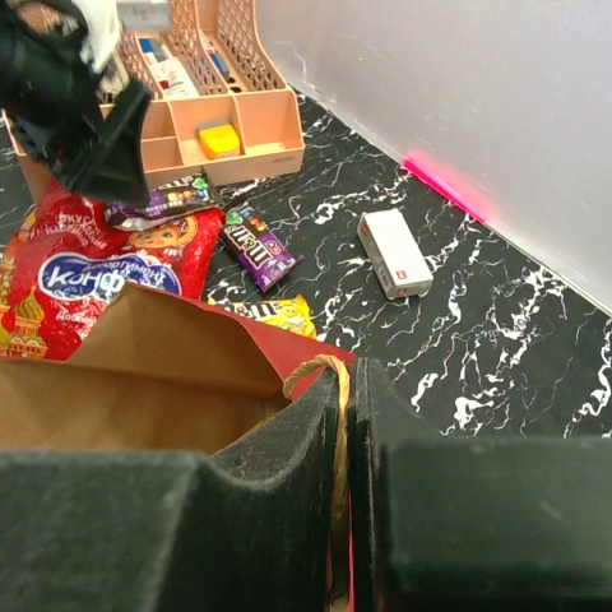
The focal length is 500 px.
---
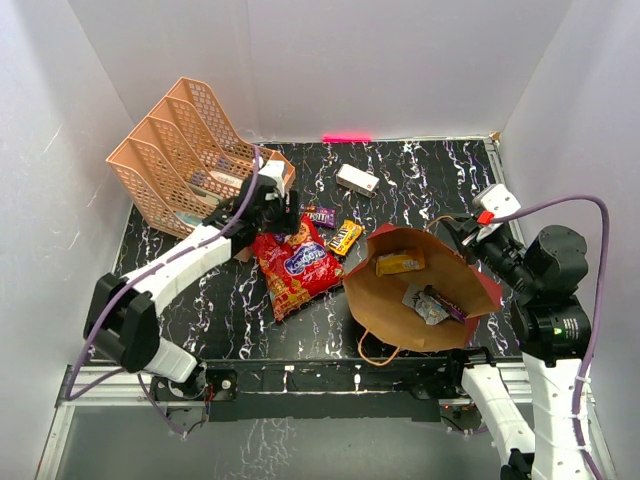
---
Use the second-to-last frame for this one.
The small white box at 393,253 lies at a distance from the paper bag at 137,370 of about forty centimetres.
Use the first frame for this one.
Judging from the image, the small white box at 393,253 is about twelve centimetres long.
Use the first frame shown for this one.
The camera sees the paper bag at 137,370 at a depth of twenty-seven centimetres.
